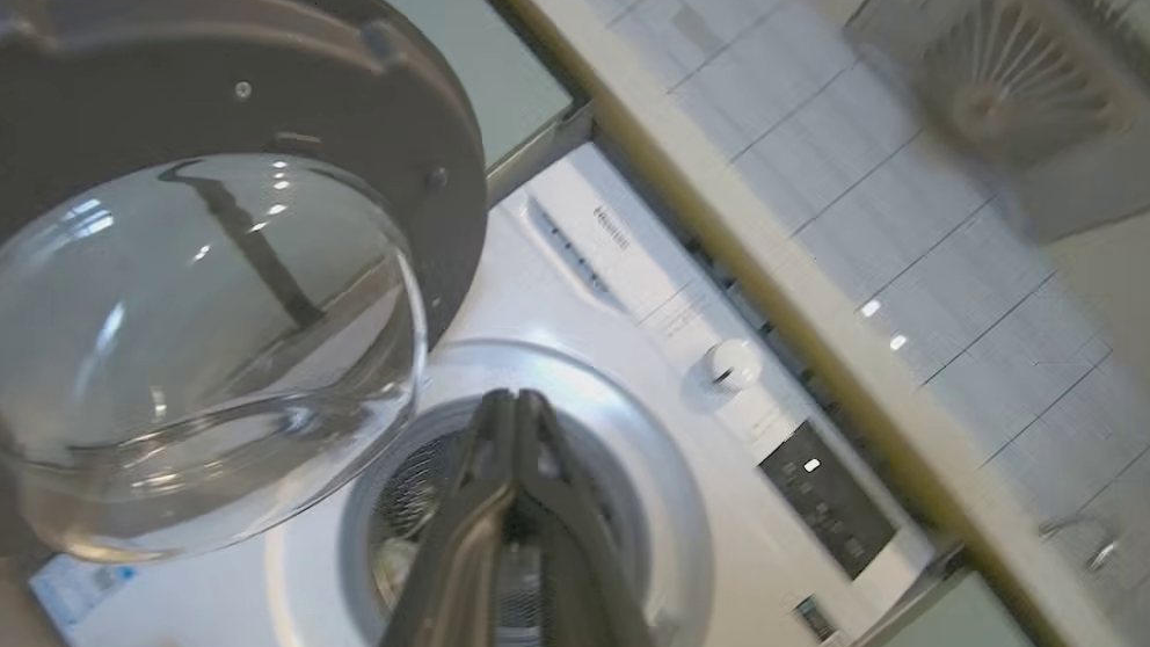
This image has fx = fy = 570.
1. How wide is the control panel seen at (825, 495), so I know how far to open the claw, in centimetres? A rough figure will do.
about 7 centimetres
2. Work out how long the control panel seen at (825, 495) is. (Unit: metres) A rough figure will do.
about 0.14 metres
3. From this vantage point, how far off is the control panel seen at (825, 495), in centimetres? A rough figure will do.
about 57 centimetres
